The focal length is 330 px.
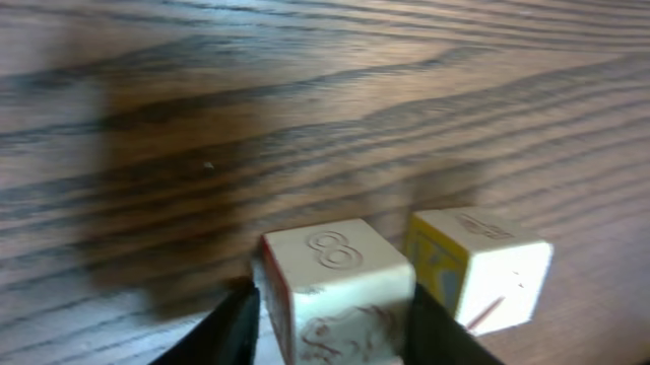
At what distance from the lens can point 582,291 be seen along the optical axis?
17.3 cm

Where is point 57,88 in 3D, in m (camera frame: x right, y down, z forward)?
(-0.055, -0.020, 0.067)

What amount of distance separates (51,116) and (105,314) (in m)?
0.052

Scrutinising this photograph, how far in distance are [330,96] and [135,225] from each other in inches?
2.35

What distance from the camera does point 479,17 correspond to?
98 mm

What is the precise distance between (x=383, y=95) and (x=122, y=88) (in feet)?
0.214

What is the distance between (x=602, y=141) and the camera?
13.8 cm

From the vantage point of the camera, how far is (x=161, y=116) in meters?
0.076

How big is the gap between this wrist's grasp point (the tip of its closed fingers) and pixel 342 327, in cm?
1.9

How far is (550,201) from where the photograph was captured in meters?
0.139

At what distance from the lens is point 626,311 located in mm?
199

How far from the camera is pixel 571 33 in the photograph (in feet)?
0.371

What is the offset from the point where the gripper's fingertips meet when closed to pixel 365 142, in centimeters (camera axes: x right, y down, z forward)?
(1.2, -4.6, 0.2)

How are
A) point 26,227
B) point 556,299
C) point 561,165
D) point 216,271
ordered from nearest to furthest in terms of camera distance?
1. point 26,227
2. point 216,271
3. point 561,165
4. point 556,299

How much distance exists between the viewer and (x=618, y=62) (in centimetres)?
12.6

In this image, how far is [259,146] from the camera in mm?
86

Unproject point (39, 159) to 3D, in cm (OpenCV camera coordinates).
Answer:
(-6.1, -0.5, 7.0)

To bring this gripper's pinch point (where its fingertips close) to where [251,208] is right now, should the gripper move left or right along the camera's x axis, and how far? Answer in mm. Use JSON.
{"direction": "left", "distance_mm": 20}

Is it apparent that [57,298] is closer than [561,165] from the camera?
Yes

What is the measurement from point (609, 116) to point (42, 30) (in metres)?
0.187

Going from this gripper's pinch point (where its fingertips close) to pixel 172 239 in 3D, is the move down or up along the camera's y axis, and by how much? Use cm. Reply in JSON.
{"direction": "up", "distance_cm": 1.9}

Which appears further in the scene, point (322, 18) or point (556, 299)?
point (556, 299)

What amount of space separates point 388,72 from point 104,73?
69 mm

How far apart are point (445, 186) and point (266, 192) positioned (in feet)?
0.204

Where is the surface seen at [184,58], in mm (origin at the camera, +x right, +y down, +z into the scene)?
(-32, -28, 74)

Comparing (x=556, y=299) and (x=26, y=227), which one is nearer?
(x=26, y=227)

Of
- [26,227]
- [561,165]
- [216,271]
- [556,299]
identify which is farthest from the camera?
[556,299]
